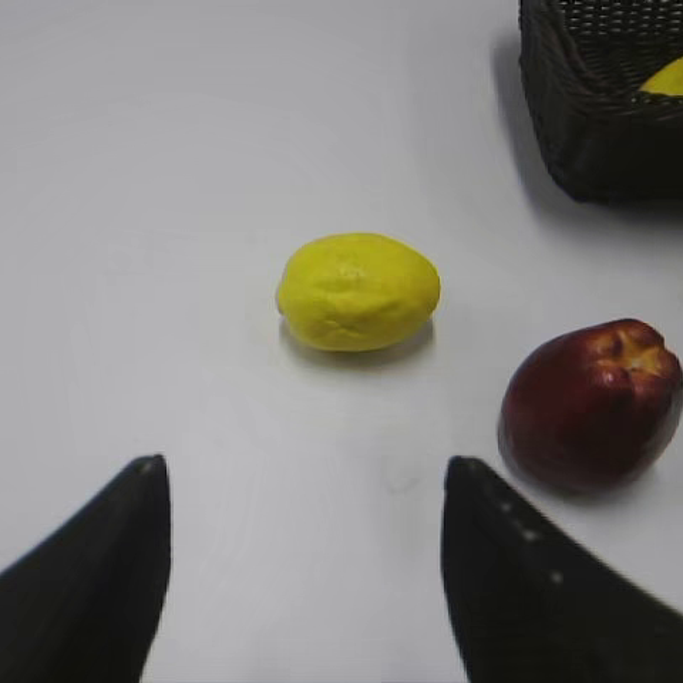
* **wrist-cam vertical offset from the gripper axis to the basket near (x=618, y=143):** Up by 3.0 cm.
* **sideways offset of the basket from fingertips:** Right by 16.7 cm.
